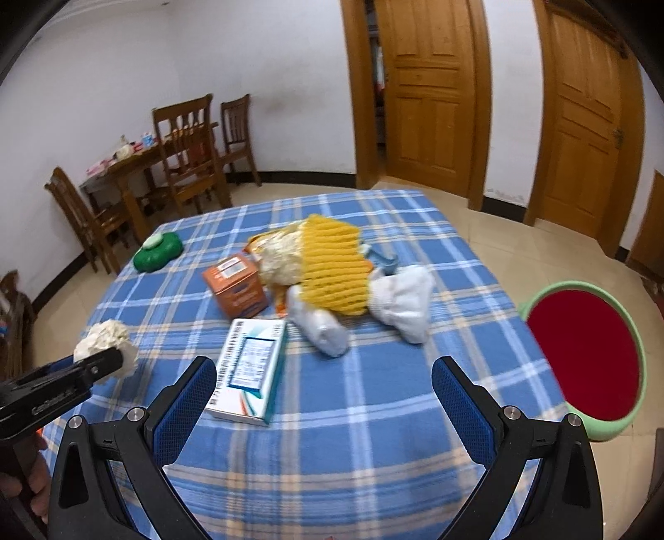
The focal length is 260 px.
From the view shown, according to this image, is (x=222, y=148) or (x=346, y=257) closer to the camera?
(x=346, y=257)

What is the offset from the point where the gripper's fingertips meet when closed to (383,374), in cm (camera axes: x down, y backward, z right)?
(3.1, -5.4, 4.2)

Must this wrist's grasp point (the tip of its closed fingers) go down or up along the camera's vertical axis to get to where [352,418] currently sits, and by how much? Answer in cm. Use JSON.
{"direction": "down", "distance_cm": 5.6}

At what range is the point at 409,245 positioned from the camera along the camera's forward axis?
30.8 centimetres

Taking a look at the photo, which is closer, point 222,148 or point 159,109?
point 159,109

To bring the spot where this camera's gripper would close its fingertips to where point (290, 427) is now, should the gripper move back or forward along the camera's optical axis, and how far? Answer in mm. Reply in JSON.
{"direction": "forward", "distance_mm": 29}

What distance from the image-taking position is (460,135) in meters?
1.462

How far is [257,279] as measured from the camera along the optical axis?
227mm

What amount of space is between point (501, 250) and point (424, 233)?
3.993 feet

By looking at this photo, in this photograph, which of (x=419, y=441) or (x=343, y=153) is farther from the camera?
(x=343, y=153)

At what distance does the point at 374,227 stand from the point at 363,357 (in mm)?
210

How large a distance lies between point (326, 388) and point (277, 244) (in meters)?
0.125

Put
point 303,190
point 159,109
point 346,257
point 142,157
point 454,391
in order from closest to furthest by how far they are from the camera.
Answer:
1. point 454,391
2. point 346,257
3. point 159,109
4. point 142,157
5. point 303,190

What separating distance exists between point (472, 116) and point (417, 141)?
1.781 ft

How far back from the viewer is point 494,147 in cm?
122.6

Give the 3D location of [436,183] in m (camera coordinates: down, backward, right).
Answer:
(-0.821, -1.840, 0.893)

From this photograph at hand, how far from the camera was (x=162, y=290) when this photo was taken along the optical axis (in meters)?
0.294

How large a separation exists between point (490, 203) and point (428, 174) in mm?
589

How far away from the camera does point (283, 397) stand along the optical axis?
0.177 meters

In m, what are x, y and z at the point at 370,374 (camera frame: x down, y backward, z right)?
(0.068, -0.185, 0.033)

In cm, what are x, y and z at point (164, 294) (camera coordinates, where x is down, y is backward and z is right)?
(1.3, -28.7, -21.2)

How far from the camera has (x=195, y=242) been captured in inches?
15.11

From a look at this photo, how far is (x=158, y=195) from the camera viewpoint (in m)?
1.267

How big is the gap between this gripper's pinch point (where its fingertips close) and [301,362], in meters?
0.079

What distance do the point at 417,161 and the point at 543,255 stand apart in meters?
1.241

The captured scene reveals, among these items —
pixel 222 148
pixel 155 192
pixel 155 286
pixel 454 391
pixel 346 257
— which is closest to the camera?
pixel 454 391

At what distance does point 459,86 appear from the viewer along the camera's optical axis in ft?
3.991
